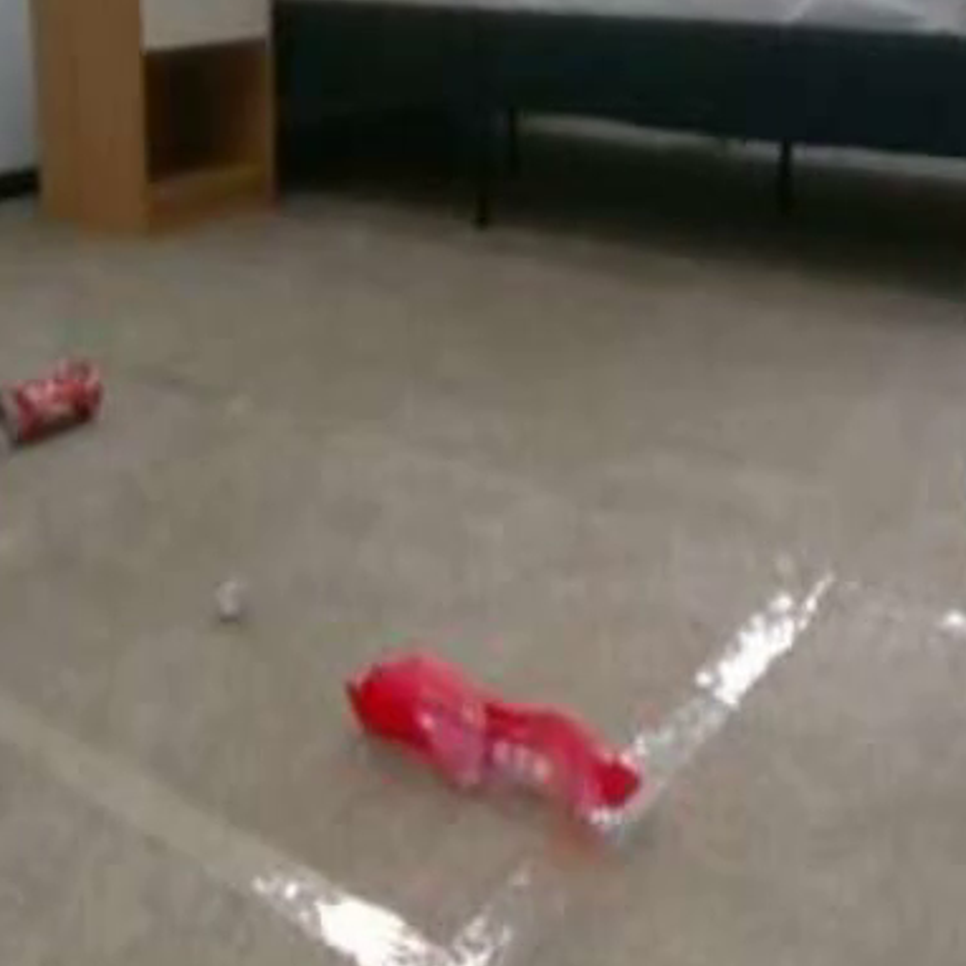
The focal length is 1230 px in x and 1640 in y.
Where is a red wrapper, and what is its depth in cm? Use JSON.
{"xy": [489, 739], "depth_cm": 87.6}
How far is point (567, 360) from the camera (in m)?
1.750
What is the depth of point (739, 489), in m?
1.357
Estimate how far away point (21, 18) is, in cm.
272.5
